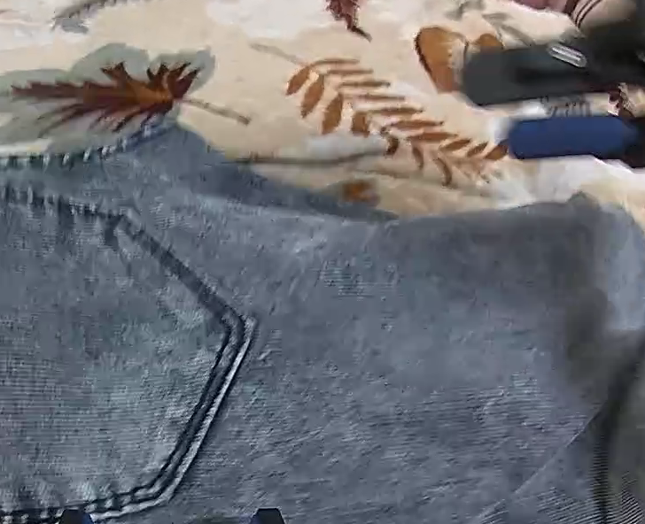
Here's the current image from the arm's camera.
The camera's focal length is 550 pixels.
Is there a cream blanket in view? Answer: yes
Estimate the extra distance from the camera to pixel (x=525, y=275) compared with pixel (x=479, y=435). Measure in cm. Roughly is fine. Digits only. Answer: 5
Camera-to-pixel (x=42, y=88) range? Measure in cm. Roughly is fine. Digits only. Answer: 27
